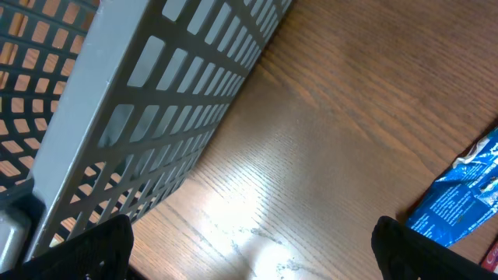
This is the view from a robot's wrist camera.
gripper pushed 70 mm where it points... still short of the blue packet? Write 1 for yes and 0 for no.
1
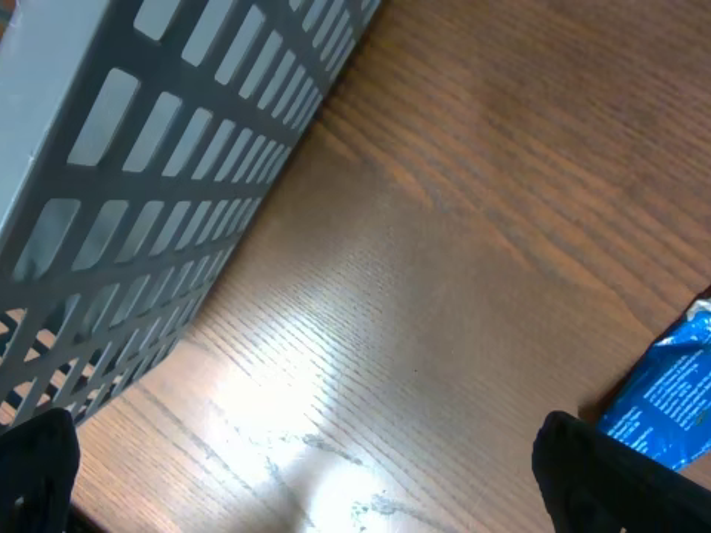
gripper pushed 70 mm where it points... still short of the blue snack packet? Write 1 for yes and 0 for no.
1
